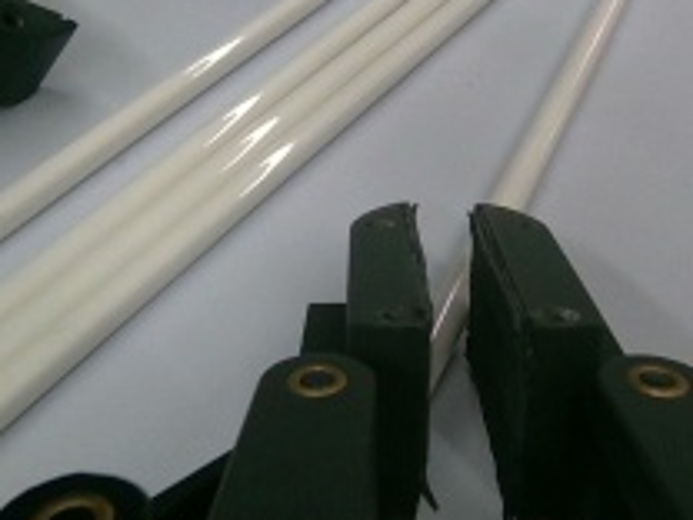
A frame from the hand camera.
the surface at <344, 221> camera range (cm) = 11.6
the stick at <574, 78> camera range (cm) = 13.1
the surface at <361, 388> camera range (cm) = 6.9
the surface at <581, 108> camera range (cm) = 12.8
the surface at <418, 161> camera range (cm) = 12.7
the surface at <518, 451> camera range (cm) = 7.5
